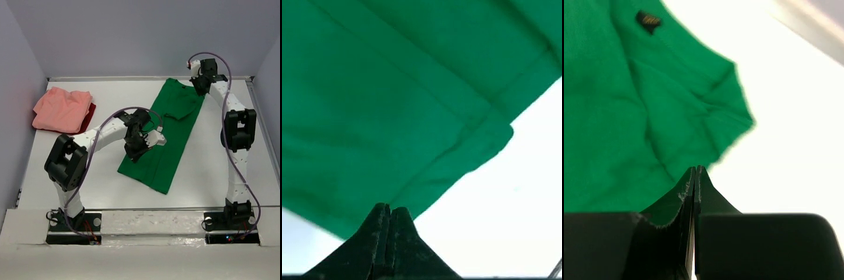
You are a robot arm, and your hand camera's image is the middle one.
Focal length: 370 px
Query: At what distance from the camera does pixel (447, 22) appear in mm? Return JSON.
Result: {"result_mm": 178}
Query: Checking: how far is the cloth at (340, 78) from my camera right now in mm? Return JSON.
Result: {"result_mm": 178}
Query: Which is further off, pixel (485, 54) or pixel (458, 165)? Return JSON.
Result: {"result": "pixel (458, 165)"}
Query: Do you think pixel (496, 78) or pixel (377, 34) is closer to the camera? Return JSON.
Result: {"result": "pixel (377, 34)"}
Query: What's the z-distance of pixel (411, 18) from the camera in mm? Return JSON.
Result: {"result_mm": 171}
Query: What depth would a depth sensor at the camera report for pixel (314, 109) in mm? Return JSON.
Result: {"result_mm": 183}
